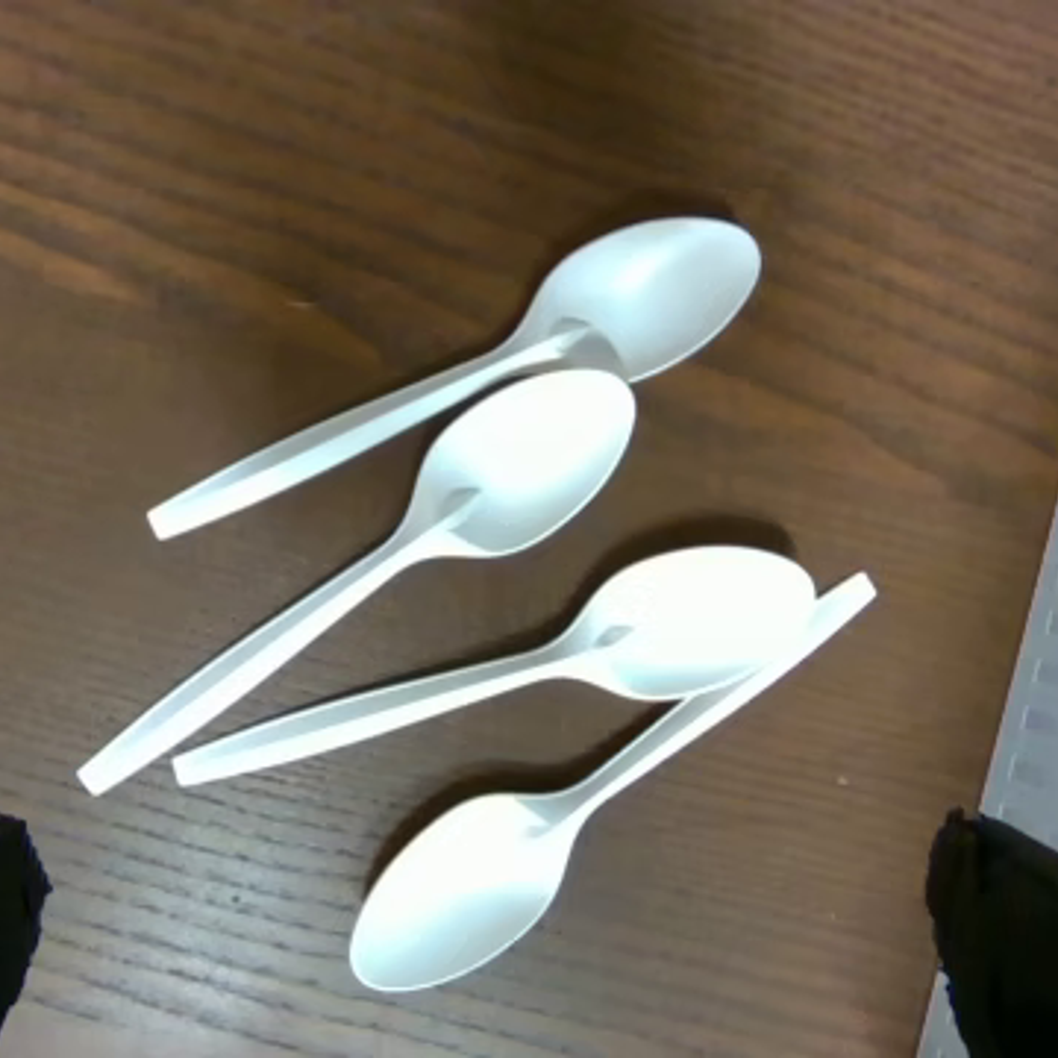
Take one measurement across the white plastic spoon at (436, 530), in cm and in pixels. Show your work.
Actual span ≈ 16.2 cm
Edges: (123, 781), (621, 383)
Span in pixels = √((621 − 123)² + (781 − 383)²) = 638 px
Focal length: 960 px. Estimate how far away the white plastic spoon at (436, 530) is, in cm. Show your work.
Depth = focal length × actual span / span in pixels = 960 × 16.2 / 638 = 24.4 cm
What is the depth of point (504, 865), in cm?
24.3
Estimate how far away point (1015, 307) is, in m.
0.269
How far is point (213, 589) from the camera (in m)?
0.245
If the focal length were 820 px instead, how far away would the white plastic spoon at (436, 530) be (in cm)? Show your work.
Depth = focal length × actual span / span in pixels = 820 × 16.2 / 638 = 20.8 cm
